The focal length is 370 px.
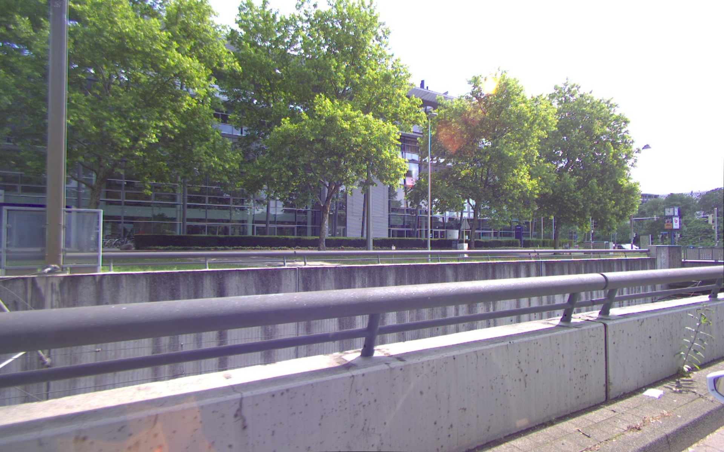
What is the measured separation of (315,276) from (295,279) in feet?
1.91

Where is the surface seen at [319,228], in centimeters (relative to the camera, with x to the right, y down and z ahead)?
(-582, -10, 4795)

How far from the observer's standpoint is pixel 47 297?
734 centimetres

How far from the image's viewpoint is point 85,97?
5.25 ft

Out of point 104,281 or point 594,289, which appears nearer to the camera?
point 104,281

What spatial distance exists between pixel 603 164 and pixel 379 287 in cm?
3312

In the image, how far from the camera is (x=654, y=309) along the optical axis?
19861mm

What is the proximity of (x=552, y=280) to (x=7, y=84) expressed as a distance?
16938mm

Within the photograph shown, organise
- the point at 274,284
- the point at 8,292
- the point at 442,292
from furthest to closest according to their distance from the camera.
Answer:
the point at 442,292 > the point at 274,284 > the point at 8,292

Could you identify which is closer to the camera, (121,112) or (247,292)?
(121,112)

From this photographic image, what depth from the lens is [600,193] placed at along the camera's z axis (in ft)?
112

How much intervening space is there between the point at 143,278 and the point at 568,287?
15761 millimetres

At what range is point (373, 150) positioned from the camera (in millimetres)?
22118

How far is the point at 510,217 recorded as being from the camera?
29567 mm

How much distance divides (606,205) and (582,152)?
208 inches

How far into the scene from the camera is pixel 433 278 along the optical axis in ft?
40.2

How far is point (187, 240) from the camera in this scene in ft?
96.4

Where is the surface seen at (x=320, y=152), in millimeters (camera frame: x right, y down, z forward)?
(-2485, -4111, 20736)

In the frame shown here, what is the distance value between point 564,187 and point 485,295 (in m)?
24.8

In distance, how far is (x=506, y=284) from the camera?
14.0 m

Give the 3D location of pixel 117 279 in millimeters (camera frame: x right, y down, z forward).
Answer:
(-5268, 1040, 7926)

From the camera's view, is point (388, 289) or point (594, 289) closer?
point (388, 289)

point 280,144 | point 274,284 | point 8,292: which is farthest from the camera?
point 280,144
